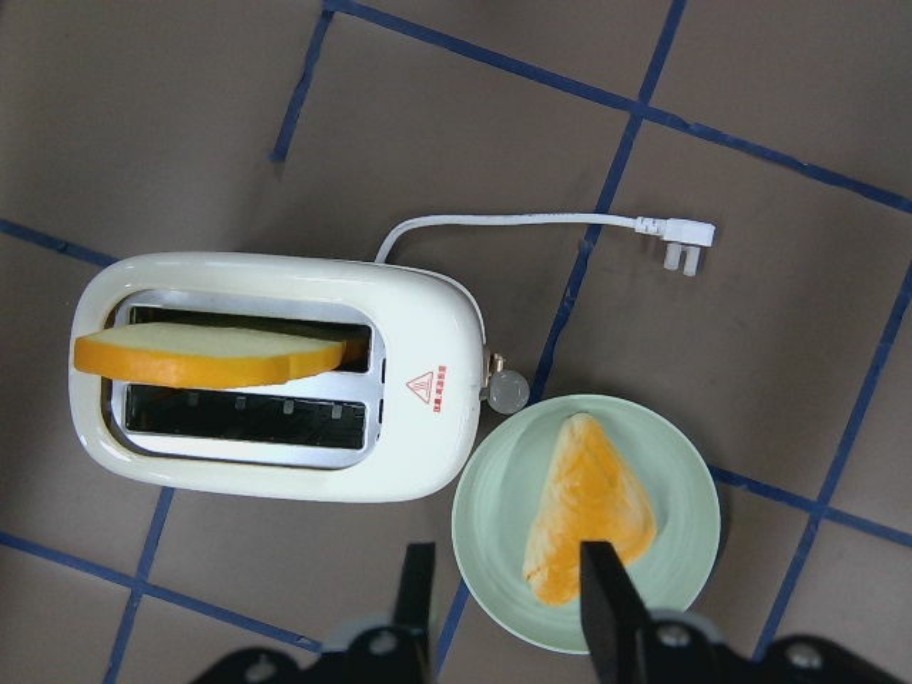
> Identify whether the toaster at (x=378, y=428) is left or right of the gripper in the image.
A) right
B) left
B)
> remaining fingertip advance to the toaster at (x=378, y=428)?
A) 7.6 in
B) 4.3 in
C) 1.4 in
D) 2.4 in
A)
